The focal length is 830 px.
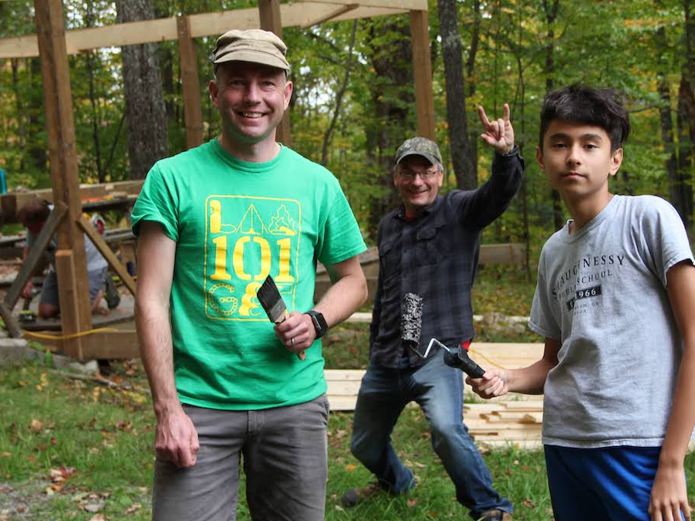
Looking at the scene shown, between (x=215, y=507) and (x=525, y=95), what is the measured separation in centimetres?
1517

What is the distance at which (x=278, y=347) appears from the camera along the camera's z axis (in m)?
2.62

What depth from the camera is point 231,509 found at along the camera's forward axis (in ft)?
8.71

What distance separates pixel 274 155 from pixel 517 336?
735cm

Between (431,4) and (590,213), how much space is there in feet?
50.0

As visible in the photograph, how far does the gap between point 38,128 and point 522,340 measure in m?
16.7

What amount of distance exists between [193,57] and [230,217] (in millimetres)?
8046

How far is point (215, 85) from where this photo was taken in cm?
273

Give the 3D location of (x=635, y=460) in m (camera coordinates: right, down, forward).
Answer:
(0.76, 0.53, 2.20)

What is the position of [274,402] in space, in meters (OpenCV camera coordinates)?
(-0.23, 0.45, 2.62)

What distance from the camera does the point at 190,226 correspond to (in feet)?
8.39

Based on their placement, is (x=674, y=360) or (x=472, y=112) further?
(x=472, y=112)

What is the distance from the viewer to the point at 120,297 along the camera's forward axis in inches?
437

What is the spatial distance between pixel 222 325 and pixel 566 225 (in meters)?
1.13

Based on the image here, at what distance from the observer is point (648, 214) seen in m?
2.24

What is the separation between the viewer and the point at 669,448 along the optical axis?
2.12 m

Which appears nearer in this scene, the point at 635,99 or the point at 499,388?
the point at 499,388

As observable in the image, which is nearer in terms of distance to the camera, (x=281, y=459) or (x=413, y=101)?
(x=281, y=459)

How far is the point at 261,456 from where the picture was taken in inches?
105

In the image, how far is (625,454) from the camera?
2.21m

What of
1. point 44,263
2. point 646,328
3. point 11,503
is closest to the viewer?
point 646,328

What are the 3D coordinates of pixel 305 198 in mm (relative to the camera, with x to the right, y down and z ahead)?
(-137, -205, 2727)

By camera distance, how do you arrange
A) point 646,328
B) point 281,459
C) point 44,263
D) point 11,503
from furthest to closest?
1. point 44,263
2. point 11,503
3. point 281,459
4. point 646,328
